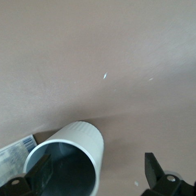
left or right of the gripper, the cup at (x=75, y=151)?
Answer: left
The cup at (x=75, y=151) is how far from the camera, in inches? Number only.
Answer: 10.0
